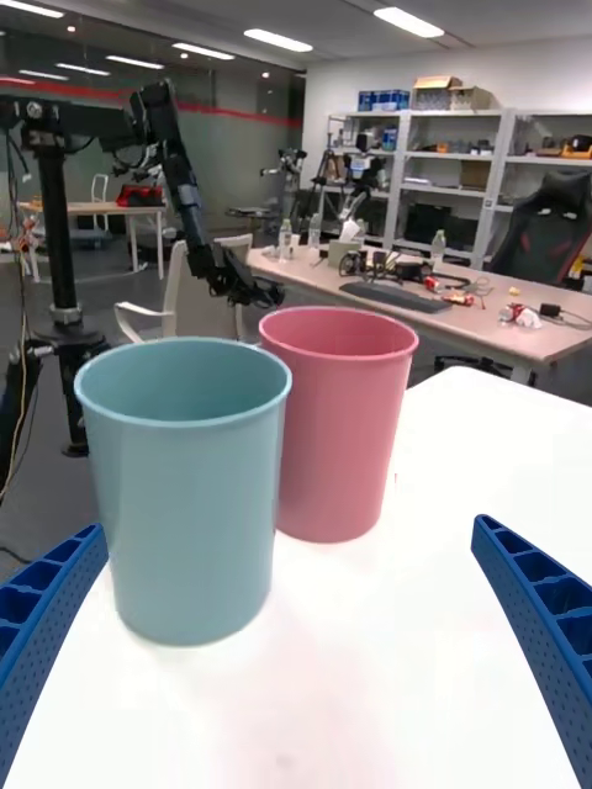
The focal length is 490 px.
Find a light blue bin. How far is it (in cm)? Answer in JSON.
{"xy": [185, 461], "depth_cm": 32.0}
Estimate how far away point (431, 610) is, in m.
0.459
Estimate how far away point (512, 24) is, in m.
5.391
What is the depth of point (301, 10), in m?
5.397
